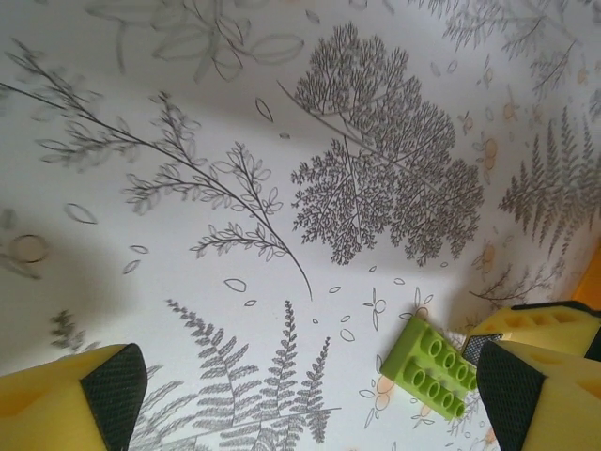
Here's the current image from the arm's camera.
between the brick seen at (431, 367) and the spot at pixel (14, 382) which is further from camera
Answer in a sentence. Between the spot at pixel (14, 382) and the brick seen at (431, 367), the one that lies farther from the camera is the brick seen at (431, 367).
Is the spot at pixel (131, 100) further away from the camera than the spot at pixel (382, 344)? No
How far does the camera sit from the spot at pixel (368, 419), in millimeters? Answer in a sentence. Relative to the camera, the spot at pixel (368, 419) sits at a depth of 175mm.
